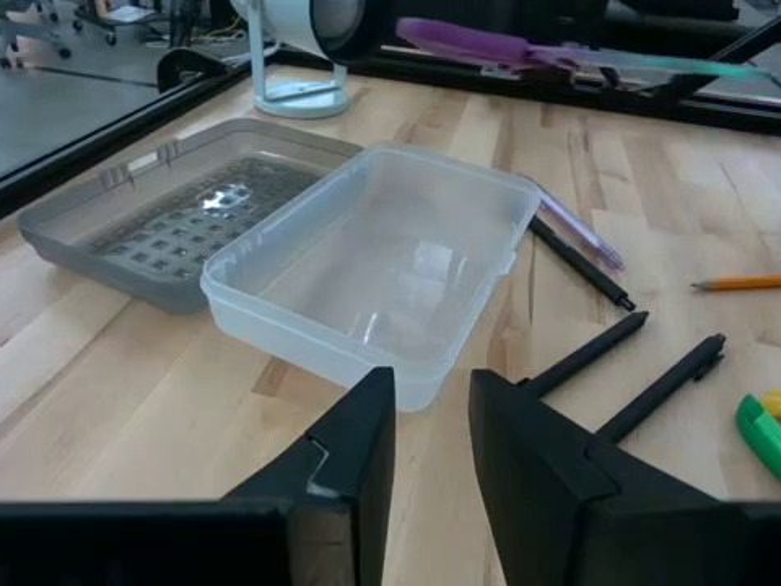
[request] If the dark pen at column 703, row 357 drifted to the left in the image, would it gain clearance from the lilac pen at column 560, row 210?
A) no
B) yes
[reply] A)
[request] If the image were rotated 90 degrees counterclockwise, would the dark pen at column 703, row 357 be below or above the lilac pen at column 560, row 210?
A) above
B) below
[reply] A)
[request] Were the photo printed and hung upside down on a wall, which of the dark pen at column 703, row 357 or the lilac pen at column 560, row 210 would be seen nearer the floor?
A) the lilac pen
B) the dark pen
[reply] A)
